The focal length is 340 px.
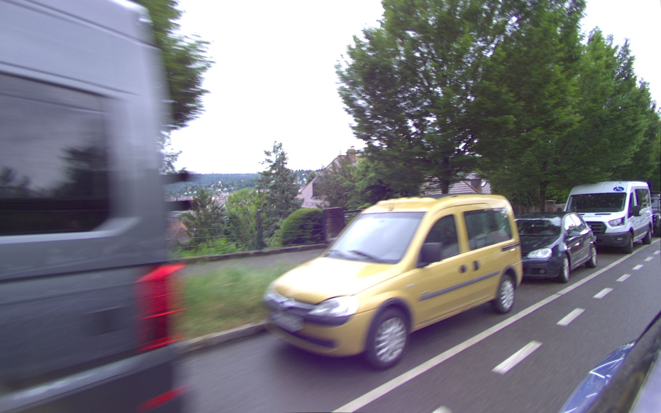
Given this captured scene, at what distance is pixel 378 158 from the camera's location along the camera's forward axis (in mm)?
9968

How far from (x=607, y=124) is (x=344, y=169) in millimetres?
13588

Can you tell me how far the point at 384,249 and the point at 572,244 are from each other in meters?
4.82

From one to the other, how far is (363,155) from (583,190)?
30.8 feet

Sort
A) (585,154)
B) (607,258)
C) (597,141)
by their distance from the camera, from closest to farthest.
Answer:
1. (607,258)
2. (597,141)
3. (585,154)

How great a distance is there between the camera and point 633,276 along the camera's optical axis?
740 cm

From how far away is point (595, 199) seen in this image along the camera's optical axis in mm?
13816

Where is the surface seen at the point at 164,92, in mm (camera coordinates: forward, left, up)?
(2003, 950, 621)

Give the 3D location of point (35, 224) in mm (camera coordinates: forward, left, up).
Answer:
(1424, 1213, -87)

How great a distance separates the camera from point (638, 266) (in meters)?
8.60

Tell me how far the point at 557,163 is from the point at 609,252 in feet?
12.0

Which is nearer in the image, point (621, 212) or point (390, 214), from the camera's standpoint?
point (390, 214)

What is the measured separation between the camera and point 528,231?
362 inches

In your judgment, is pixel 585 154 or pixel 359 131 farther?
pixel 585 154

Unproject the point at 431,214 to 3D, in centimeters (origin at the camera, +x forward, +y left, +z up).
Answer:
(416, -129, -14)

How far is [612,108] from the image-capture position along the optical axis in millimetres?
11606

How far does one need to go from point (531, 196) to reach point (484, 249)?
21.2 m

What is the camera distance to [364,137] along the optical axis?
8.82 m

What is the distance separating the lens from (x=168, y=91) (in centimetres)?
199

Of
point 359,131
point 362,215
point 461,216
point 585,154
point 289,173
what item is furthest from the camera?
point 289,173

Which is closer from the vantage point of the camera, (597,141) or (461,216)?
(461,216)

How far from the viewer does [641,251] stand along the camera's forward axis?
11.3 meters

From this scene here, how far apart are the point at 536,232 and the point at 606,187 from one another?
5.79 metres
